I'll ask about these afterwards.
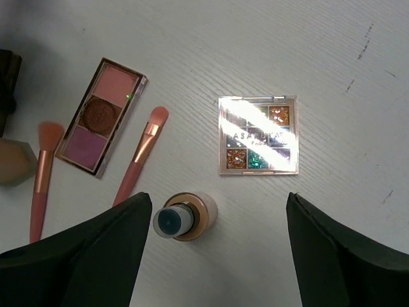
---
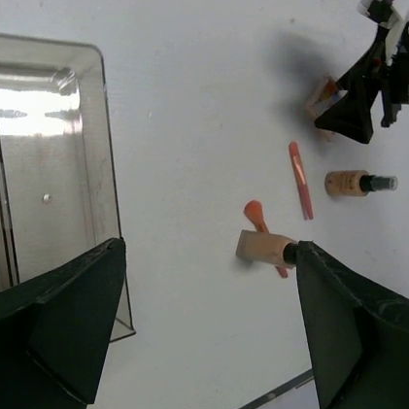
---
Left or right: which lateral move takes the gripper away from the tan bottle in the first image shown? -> Right.
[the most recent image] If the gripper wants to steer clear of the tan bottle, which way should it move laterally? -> Left.
